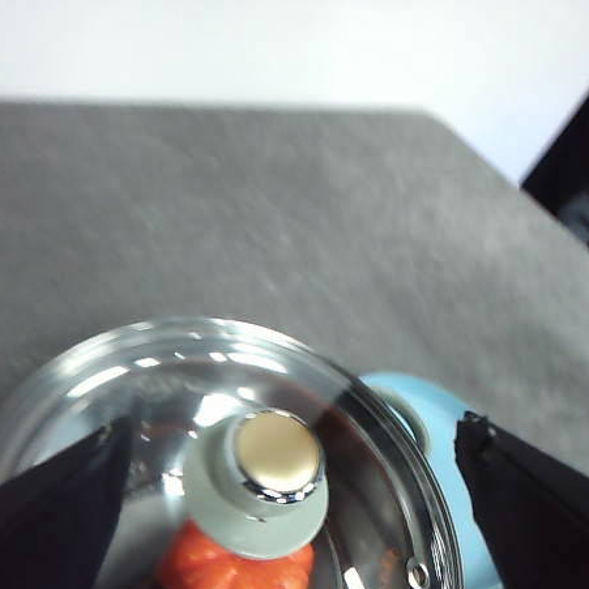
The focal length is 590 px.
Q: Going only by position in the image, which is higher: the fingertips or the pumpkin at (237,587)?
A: The fingertips.
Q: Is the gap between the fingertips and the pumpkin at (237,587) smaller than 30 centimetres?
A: Yes.
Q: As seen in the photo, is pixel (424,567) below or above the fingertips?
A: Below.
